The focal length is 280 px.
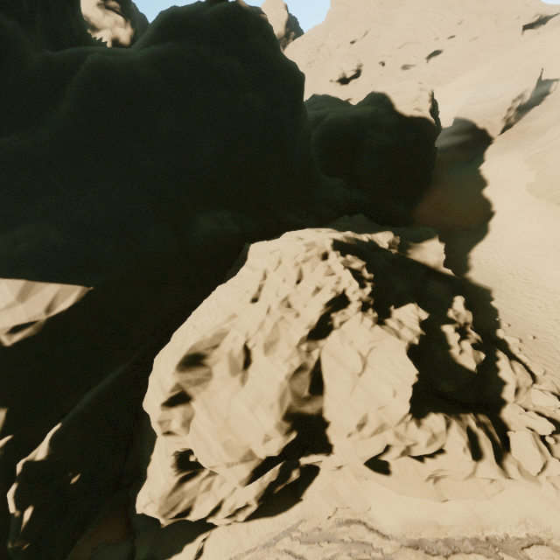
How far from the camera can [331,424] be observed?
11031mm

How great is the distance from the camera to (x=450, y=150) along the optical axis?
3959 cm

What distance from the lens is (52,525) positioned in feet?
43.3

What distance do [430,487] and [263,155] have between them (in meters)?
23.6

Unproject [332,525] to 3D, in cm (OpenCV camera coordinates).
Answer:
(276, 1278, 1458)

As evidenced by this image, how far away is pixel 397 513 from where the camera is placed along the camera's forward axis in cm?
1353

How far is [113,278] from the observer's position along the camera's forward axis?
16.8 metres

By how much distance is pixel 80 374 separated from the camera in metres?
16.1

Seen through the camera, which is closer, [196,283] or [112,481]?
[112,481]

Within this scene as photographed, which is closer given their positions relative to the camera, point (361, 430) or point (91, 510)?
point (361, 430)

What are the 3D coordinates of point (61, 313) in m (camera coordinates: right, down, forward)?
(-11.25, 1.74, 14.43)

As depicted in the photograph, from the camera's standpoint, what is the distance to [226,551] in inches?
603

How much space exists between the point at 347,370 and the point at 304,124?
2422 cm

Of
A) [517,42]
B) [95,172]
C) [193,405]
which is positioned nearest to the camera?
[193,405]

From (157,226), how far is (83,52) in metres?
16.5

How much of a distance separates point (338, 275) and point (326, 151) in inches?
979

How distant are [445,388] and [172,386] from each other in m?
11.9

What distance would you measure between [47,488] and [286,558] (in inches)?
477

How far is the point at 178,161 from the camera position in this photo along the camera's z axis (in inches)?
940

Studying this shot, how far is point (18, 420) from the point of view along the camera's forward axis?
535 inches

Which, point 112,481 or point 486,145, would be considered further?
point 486,145

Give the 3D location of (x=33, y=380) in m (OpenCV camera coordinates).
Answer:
(-12.34, 5.02, 14.02)

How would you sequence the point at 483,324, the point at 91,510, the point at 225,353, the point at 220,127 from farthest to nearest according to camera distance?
the point at 220,127 → the point at 483,324 → the point at 91,510 → the point at 225,353
